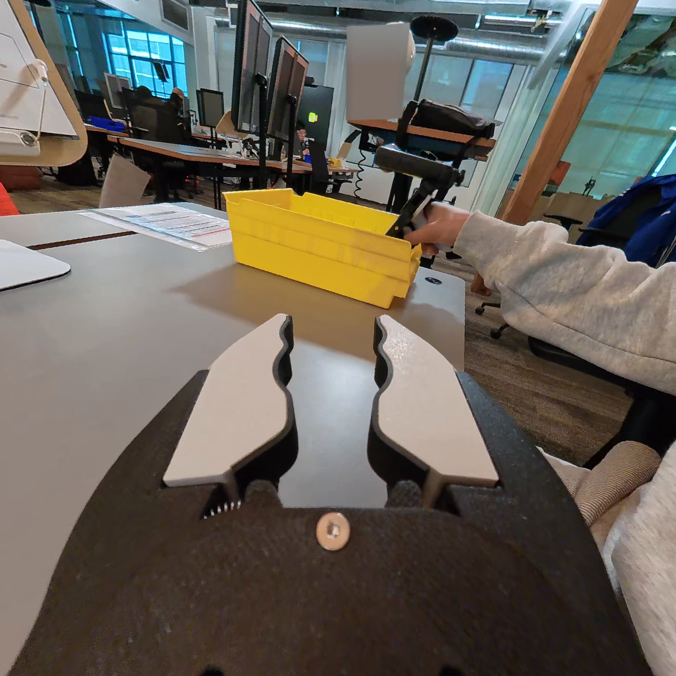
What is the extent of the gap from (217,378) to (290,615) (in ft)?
0.209

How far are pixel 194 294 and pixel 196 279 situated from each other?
0.152ft

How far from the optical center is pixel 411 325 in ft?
1.286

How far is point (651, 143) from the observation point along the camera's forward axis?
4248mm

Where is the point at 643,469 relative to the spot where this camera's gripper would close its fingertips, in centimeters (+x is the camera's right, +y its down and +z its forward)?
(30.3, 13.9, 13.6)

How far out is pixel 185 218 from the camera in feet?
2.111

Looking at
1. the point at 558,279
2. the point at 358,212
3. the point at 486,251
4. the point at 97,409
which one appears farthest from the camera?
the point at 358,212

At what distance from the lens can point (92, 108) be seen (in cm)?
386.5

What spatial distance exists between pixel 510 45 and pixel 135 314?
6.606 metres

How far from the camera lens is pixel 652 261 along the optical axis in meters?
1.529

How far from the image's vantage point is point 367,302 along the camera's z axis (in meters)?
0.424

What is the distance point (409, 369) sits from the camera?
3.66 inches

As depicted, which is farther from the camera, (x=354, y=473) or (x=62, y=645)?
(x=354, y=473)

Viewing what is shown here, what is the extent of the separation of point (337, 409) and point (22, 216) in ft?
2.132

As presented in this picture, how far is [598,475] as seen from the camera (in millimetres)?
285

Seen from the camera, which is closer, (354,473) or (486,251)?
(354,473)

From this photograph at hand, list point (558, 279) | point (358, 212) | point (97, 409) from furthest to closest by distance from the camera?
point (358, 212) > point (558, 279) > point (97, 409)

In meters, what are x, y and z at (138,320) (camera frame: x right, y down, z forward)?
(-0.209, -0.019, 0.297)

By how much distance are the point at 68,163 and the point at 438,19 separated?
3.220 m

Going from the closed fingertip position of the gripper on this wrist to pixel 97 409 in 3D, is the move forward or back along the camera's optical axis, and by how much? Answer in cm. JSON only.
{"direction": "forward", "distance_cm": 5.7}

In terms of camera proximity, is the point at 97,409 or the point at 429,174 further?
the point at 429,174

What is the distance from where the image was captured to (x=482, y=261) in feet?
1.288

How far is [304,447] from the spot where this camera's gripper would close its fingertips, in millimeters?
110

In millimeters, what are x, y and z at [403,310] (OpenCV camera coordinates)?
(99, -41, 428)

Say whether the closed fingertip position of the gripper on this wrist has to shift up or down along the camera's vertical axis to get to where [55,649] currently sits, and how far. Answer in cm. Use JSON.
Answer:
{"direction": "down", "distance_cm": 5.4}

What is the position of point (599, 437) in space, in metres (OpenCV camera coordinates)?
(1.242, 0.470, 1.345)

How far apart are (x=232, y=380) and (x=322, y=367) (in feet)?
0.646
